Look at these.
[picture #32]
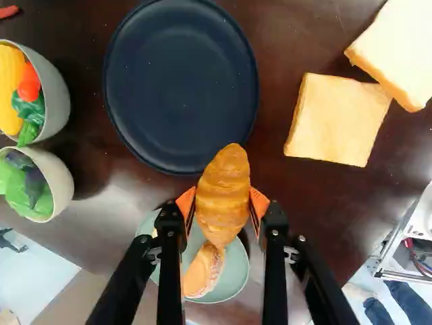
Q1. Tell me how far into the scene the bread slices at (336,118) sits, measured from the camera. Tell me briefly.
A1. Around 21 centimetres.

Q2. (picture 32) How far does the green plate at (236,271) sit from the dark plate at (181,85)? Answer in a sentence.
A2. The distance is about 37 centimetres.

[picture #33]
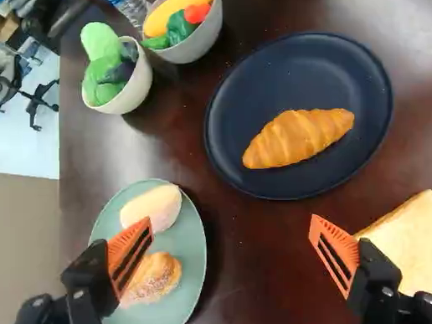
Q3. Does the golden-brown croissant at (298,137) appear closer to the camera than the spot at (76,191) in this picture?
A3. yep

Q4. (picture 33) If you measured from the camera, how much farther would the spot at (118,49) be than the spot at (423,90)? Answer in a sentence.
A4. I'd say 21 centimetres.

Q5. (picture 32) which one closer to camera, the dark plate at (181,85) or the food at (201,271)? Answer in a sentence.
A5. The nearer one is the dark plate.

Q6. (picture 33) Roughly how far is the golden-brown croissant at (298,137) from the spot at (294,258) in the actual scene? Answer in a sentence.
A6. I'd say 15 centimetres.

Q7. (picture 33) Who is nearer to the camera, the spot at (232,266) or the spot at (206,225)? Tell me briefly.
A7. The spot at (232,266), it seems.

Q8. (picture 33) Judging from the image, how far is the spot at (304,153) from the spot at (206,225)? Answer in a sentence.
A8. They're about 17 centimetres apart.

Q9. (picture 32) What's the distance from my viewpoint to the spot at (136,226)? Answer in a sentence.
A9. I'd estimate 37 centimetres.

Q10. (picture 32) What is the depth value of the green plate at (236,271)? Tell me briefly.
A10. Roughly 34 centimetres.

